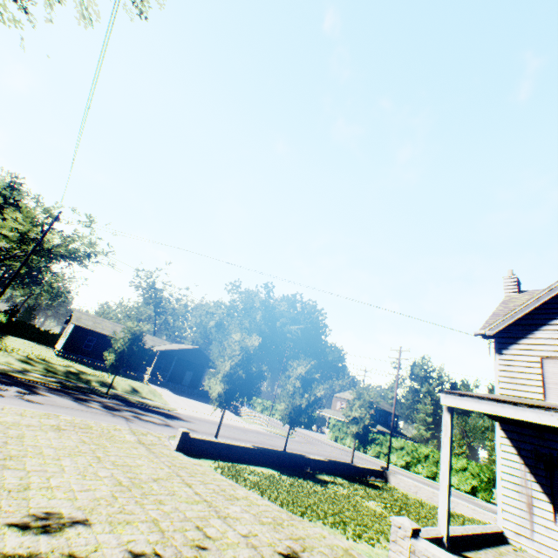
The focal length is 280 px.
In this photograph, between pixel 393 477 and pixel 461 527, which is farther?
pixel 393 477

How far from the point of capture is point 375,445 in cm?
3981

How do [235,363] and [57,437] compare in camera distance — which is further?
[235,363]

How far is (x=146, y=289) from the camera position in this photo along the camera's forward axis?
69.9m

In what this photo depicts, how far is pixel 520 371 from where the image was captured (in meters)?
10.6

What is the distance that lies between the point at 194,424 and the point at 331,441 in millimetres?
29998

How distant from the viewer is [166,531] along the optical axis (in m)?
4.90

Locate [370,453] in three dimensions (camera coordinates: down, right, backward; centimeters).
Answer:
(2498, 1302, -3988)

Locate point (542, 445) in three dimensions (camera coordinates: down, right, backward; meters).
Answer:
(5.56, 8.79, -9.30)

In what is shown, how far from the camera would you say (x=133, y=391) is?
28906 millimetres

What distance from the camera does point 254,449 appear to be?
15.8 metres

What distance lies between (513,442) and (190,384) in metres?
43.4

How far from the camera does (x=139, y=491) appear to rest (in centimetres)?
656

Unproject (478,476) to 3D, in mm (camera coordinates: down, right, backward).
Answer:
(22783, 22984, -32188)

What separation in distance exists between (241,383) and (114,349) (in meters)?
12.0

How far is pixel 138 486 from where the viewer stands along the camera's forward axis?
692 cm

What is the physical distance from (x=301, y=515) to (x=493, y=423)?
307 ft

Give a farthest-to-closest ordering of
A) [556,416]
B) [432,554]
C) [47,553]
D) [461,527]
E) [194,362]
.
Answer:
[194,362], [461,527], [556,416], [432,554], [47,553]

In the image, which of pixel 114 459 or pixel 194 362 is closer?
pixel 114 459

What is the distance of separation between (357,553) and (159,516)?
433 centimetres

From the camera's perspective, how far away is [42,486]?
554cm

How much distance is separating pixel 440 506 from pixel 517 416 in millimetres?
2837

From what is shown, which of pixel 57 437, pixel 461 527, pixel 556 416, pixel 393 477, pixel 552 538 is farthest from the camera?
pixel 393 477
